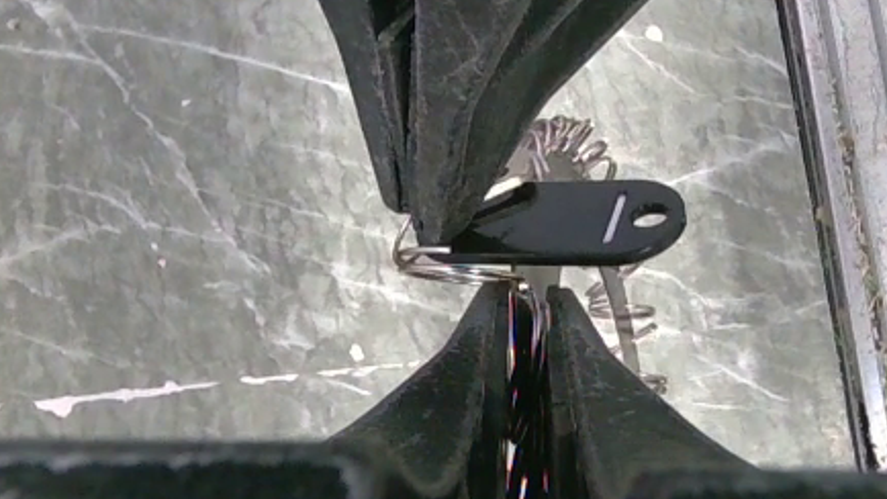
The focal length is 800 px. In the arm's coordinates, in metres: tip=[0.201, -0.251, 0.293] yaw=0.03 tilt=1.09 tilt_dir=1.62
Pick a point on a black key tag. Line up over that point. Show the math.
Black key tag: at (573, 225)
Going straight down, the gripper lands at: (569, 355)
Offset right in the image ≈ 0.004 m
Offset up in the image ≈ 0.011 m
Image right, in the arm's axes = (cos(yaw), sin(yaw)) = (cos(0.03), sin(0.03)) = (1.000, 0.030)
Image up, in the arm's axes = (-sin(yaw), cos(yaw)) = (-0.030, 1.000)
Move = offset right × image right + offset up × image up = 0.004 × (1.000, 0.030) + 0.011 × (-0.030, 1.000) = (0.004, 0.011) m
New position = tip + move = (0.201, -0.251) + (0.004, 0.011) = (0.205, -0.240) m
Length of the move = √(0.004² + 0.011²) = 0.012 m
Lined up before the move (within 0.02 m)? 0.012 < 0.02, so yes
